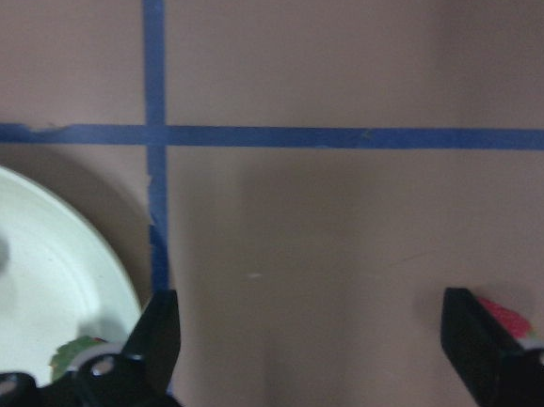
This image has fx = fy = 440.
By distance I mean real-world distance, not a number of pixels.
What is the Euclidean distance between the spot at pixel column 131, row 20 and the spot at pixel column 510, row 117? approx. 17.7 centimeters
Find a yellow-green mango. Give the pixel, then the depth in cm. I don't see the yellow-green mango anywhere in the frame.
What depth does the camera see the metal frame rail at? I can't tell, because I don't see any metal frame rail.
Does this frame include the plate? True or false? true
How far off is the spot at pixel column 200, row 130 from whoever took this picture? approx. 20.9 centimeters
